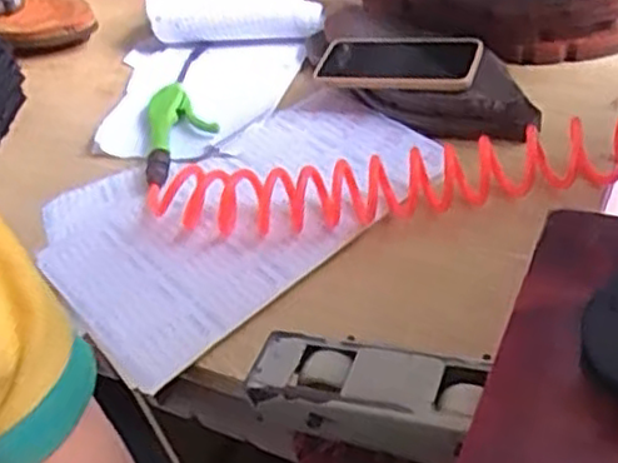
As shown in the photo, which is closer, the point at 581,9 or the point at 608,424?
the point at 608,424

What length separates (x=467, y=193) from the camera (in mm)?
709

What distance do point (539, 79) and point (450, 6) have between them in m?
0.12

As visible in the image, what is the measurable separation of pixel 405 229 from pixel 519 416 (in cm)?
27.5

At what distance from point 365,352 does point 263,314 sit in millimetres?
152

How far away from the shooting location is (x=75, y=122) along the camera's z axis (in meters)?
0.95

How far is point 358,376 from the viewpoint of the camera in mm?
527

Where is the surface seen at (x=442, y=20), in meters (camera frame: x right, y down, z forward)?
(0.147, -0.233, 0.880)

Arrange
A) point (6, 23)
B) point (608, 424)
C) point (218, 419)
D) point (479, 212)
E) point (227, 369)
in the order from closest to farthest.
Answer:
point (608, 424)
point (227, 369)
point (479, 212)
point (218, 419)
point (6, 23)

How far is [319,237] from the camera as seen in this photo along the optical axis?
702 mm

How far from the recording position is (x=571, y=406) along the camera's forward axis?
44.8 centimetres

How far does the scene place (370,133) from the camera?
80.3cm

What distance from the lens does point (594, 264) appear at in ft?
1.65

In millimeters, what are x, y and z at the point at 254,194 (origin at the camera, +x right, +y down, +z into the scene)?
(-50, -34, 746)

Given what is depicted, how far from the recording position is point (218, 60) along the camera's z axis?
3.188 feet

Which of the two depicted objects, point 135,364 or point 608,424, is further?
point 135,364

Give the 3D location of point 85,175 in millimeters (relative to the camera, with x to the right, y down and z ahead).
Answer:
(-236, -59, 861)

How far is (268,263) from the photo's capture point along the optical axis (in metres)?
0.69

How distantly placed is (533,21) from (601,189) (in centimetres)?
20.8

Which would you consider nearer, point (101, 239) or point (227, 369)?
point (227, 369)

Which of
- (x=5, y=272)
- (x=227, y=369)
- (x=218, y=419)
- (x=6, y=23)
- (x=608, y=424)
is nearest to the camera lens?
(x=5, y=272)

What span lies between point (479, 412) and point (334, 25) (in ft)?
1.80

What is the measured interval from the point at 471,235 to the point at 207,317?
0.23 metres
